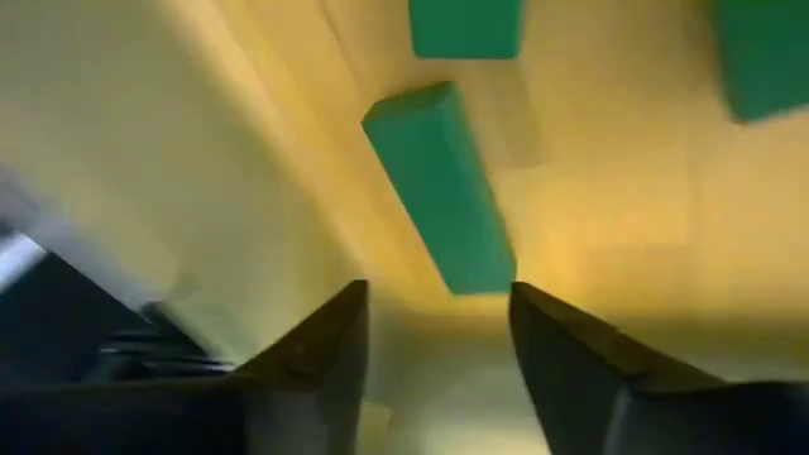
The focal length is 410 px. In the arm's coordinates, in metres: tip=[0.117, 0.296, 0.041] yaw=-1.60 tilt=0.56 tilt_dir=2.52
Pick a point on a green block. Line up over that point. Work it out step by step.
Green block: at (443, 190)
Spot straight below the gripper: (478, 222)
Gap right in the image ≈ -0.012 m
Gap up in the image ≈ 0.010 m
Image right, in the arm's axes = (cos(yaw), sin(yaw)) = (cos(-1.60), sin(-1.60)) = (-0.029, -1.000)
Image up, in the arm's axes = (-sin(yaw), cos(yaw)) = (1.000, -0.029)
Move = gap right × image right + gap up × image up = -0.012 × (-0.029, -1.000) + 0.010 × (1.000, -0.029) = (0.010, 0.012) m
Target = tip + move = (0.117, 0.296) + (0.010, 0.012) = (0.127, 0.308) m
Distance to move = √(0.010² + 0.012²) = 0.016 m
Lined up to begin with (within 0.02 m)? 0.016 < 0.02, so yes
